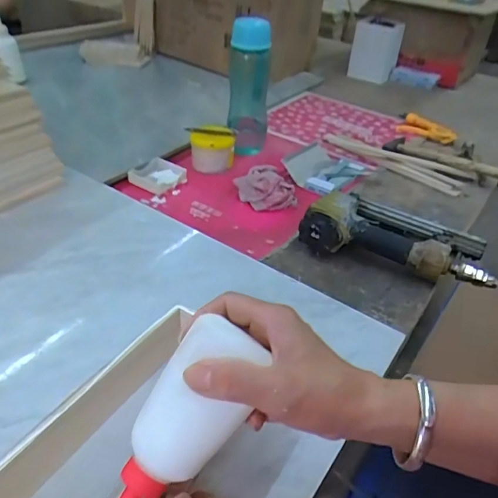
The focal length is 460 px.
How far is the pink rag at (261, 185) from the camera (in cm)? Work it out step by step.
Edge pixels: (236, 187), (294, 187)
Real size ≈ 9.8 cm
Size in the image = 294 - 236 = 58 px
Depth = focal length × real size / size in the image = 460 × 9.8 / 58 = 77.7 cm
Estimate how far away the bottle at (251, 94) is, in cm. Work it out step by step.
Edge pixels: (250, 15), (244, 155)
Real size ≈ 25.7 cm
Size in the image = √((250 - 244)² + (155 - 15)²) = 140 px
Depth = focal length × real size / size in the image = 460 × 25.7 / 140 = 84.4 cm
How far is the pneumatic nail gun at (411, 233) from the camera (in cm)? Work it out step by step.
Edge pixels: (299, 238), (497, 280)
Real size ≈ 29.3 cm
Size in the image = √((497 - 299)² + (280 - 238)²) = 202 px
Depth = focal length × real size / size in the image = 460 × 29.3 / 202 = 66.7 cm
